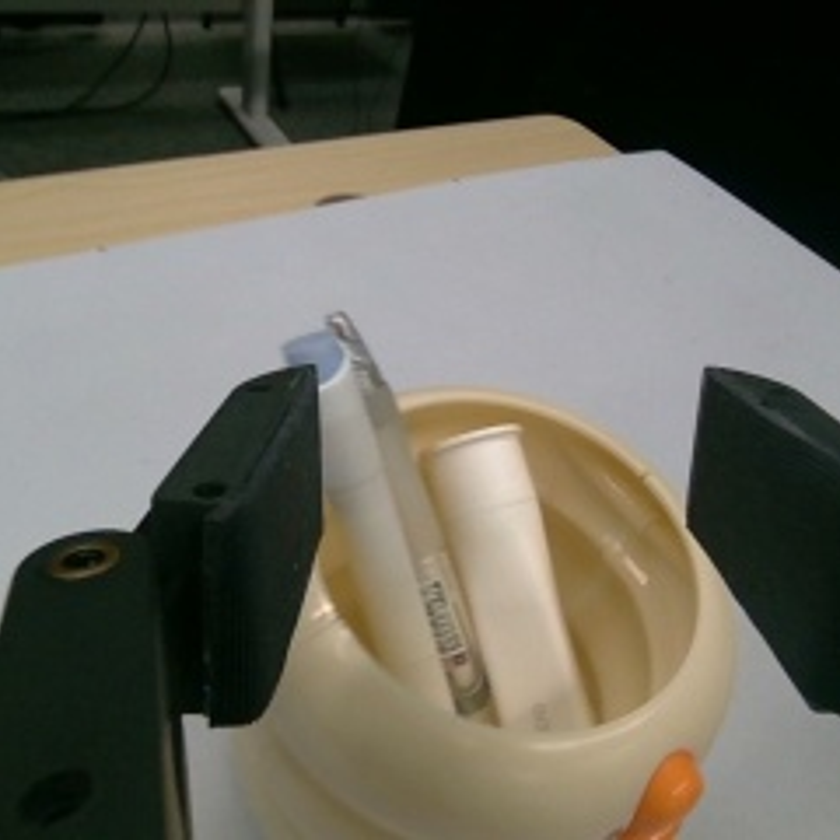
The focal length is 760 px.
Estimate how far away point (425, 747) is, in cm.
12.3
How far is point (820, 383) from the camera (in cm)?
38.6
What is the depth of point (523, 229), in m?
0.425
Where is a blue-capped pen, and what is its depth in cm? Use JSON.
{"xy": [355, 502], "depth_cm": 14.8}
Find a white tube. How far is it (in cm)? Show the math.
Pixel: (505, 561)
Opposite edges: (465, 595), (550, 573)
Size in the image = √((550 - 465)² + (595 - 573)²) = 88 px
Physical size ≈ 1.8 cm
Distance from the camera = focal length × physical size / size in the image = 760 × 1.8 / 88 = 15.5 cm
